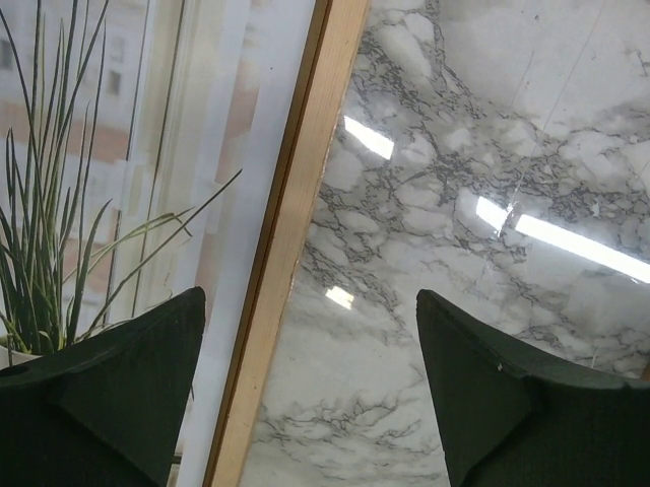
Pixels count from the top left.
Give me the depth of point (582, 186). approximately 24.8 cm
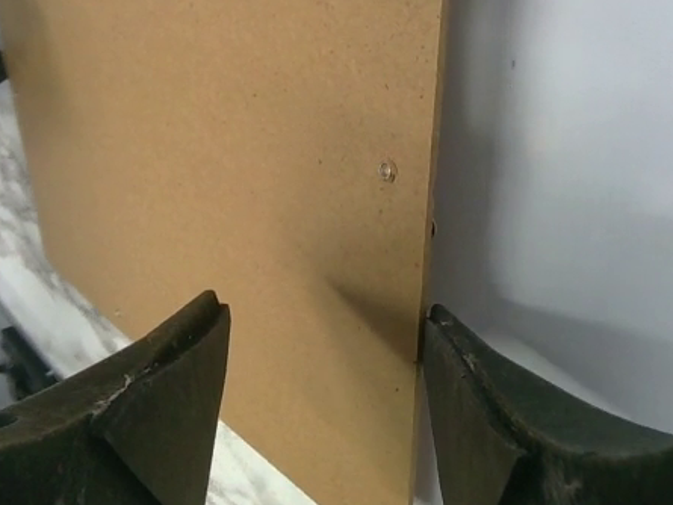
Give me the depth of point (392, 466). approximately 17.6 cm
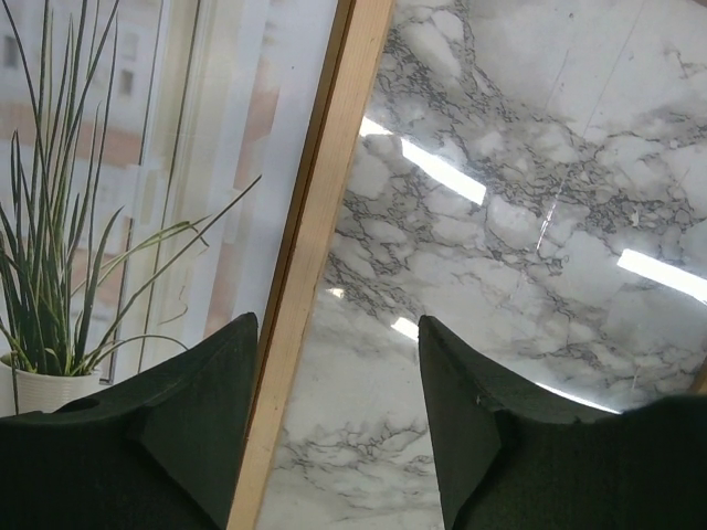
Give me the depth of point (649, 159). approximately 25.3 cm
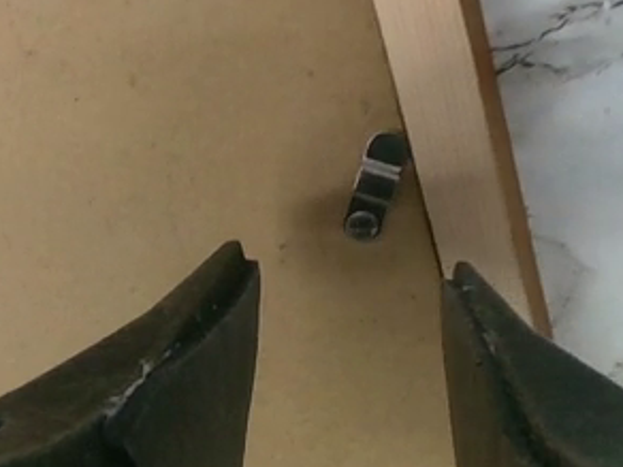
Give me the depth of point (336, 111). approximately 16.0 cm
